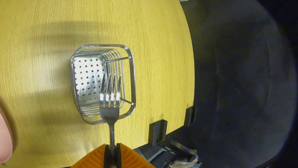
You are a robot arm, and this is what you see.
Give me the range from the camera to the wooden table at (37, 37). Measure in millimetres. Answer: 149mm
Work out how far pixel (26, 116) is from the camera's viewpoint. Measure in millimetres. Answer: 140mm
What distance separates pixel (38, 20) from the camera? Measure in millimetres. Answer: 144mm
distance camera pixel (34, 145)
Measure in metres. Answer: 0.146m
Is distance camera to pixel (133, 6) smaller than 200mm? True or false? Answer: false
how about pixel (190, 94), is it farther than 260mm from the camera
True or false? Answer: true
